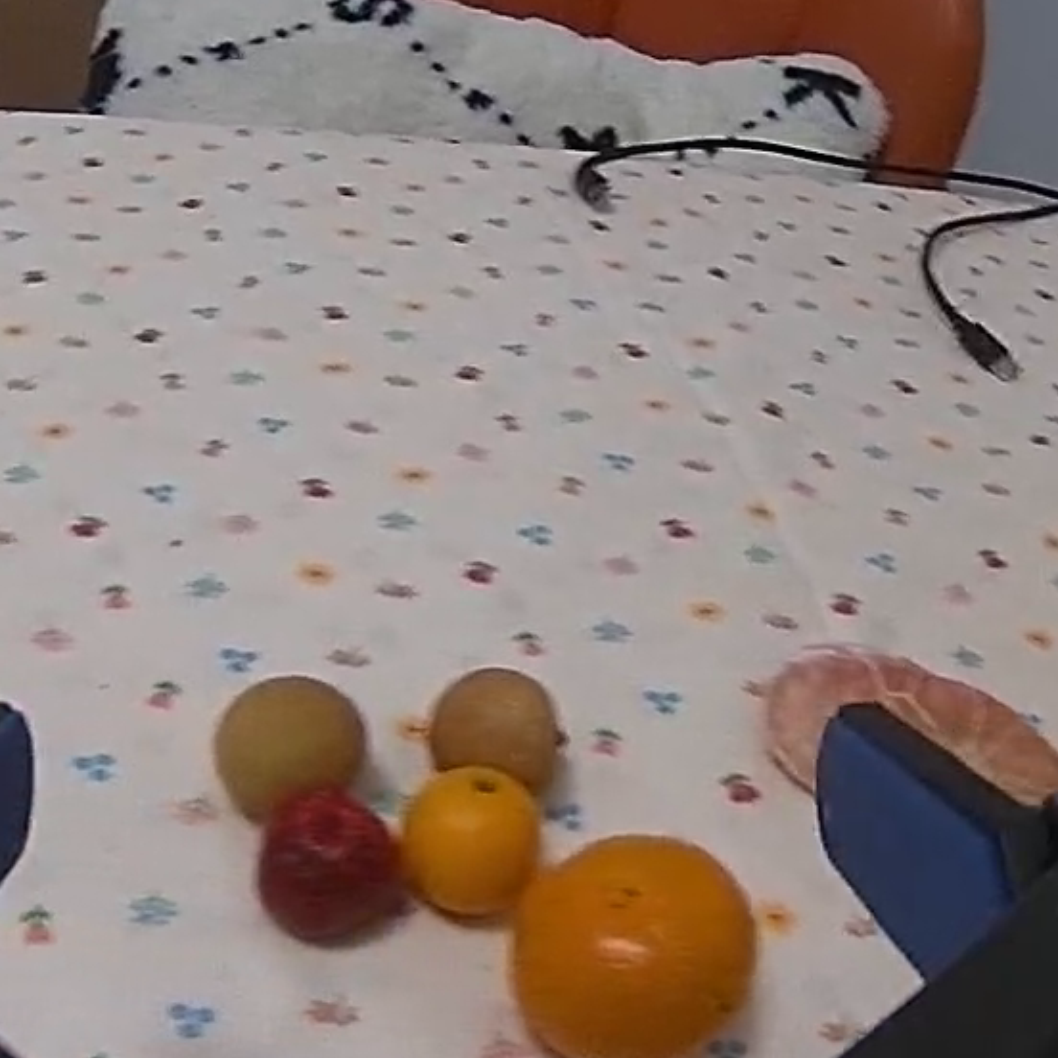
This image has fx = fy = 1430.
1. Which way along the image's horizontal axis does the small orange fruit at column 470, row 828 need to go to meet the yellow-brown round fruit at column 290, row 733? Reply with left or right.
left
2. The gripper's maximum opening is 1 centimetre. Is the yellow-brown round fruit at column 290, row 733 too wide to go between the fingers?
yep
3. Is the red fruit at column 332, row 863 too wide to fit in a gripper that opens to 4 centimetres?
nope
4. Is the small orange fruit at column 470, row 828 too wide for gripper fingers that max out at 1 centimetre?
yep
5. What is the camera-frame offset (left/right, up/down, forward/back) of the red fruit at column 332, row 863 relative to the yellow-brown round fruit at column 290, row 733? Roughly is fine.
1 centimetre to the right; 2 centimetres down; 2 centimetres back
